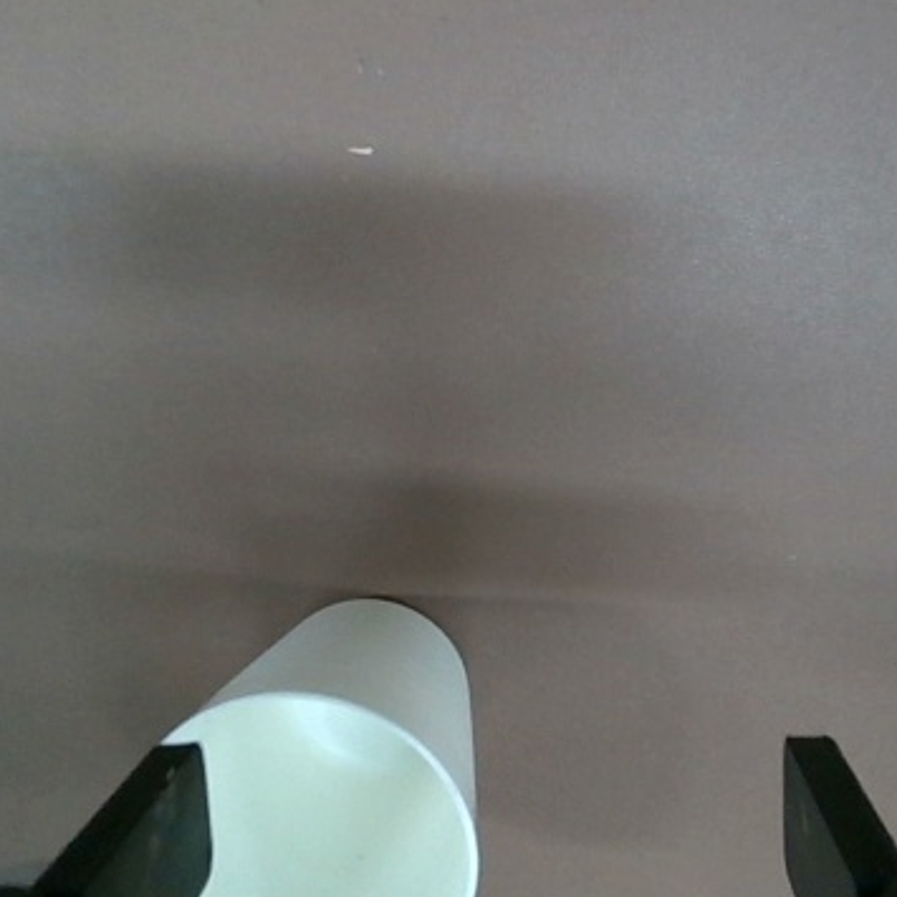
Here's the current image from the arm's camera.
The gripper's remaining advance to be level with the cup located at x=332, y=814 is 3.7 in.
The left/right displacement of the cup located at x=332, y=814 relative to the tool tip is 2.0 in to the left.
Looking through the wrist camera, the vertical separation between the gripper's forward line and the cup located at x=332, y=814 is 2.5 in down.
